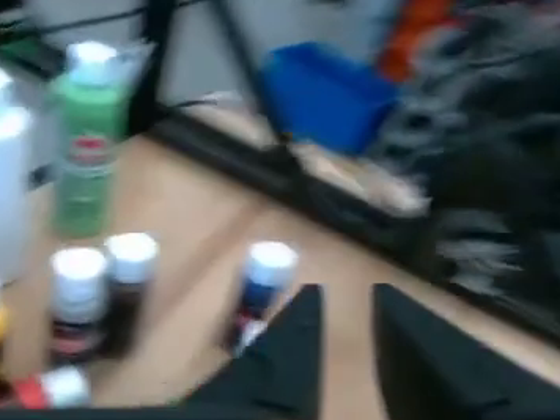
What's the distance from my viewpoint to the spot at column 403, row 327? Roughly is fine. 8 centimetres, roughly.
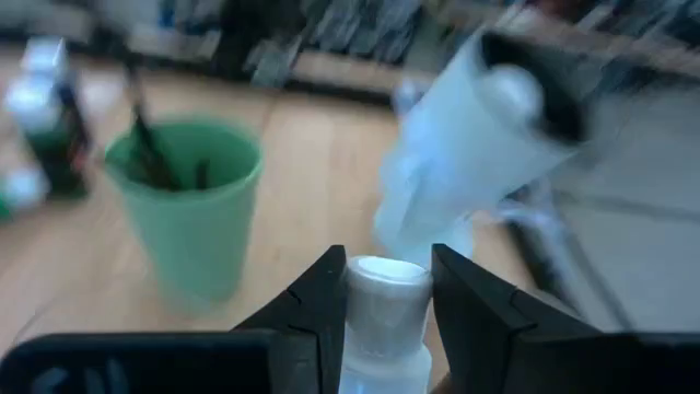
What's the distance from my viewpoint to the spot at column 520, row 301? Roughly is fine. 7 centimetres, roughly.
